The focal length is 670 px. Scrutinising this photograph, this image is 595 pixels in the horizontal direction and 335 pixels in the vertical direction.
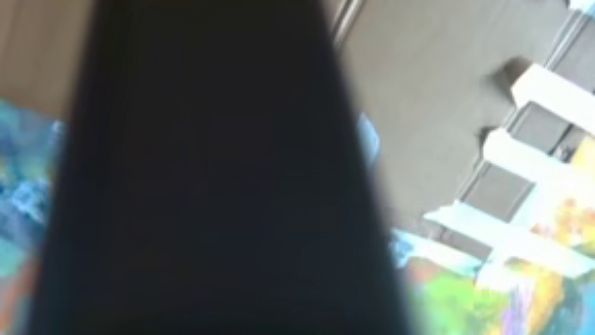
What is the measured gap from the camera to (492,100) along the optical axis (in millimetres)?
1042

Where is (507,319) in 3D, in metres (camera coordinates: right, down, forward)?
(0.372, 0.272, 1.293)

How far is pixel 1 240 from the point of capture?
1104 millimetres

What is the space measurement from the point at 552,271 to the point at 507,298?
3.56 inches

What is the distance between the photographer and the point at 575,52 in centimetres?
101.5

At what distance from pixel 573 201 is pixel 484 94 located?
0.27 m

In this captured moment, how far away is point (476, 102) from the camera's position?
104.1 cm

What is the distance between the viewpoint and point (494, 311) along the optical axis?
128.0 centimetres

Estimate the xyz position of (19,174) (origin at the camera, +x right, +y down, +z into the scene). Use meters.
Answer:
(-0.449, 0.013, 1.040)

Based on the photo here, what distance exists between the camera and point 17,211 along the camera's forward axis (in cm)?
108.1

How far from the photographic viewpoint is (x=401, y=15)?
951mm

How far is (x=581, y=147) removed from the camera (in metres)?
1.11

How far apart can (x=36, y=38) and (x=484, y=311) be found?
2.970 ft

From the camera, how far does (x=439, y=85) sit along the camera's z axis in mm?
1018

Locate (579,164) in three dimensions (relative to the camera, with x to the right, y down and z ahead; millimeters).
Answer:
(438, -7, 1123)
